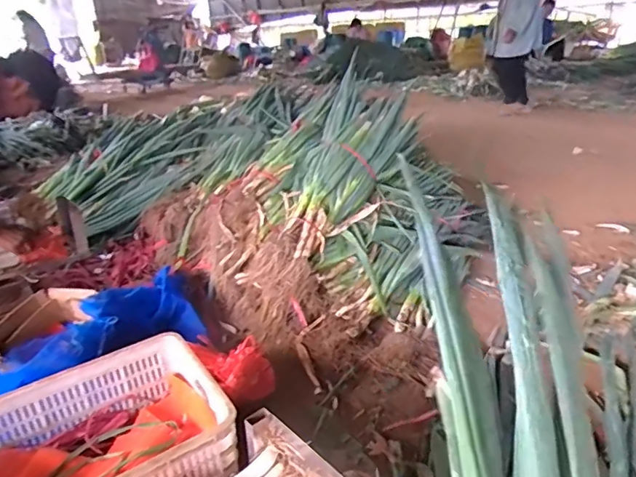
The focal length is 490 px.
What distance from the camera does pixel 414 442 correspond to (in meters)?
1.146

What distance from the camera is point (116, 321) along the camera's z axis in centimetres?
140.2

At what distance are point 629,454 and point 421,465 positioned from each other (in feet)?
1.351

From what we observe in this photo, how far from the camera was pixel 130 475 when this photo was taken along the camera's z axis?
2.580 ft

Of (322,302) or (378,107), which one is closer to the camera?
(322,302)

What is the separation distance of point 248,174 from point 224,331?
23.71 inches

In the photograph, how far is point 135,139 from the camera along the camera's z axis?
2.074 metres

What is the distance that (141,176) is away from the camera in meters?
2.042

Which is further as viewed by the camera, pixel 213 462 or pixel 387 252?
pixel 387 252

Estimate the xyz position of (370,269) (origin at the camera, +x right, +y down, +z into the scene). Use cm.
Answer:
(18.1, 10.6, 169.9)

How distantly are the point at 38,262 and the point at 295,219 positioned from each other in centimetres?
96.4

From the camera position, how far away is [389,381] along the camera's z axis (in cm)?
133.5

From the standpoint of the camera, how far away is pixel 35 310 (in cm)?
145.5

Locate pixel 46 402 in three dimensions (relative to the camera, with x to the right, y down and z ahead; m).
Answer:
(-0.553, 0.335, 1.009)

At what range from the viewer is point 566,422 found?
422mm

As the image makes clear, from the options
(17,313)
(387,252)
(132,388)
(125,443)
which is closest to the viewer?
(125,443)

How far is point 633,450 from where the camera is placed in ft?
3.311

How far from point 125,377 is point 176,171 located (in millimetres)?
1158

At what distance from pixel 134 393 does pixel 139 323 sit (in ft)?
1.252

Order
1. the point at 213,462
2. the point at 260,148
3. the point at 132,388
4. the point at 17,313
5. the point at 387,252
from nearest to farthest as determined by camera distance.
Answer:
1. the point at 213,462
2. the point at 132,388
3. the point at 17,313
4. the point at 387,252
5. the point at 260,148

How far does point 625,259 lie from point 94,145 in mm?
2170

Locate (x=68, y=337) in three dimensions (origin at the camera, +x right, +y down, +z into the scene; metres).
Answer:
(-0.673, 0.266, 1.334)

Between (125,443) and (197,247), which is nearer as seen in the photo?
(125,443)
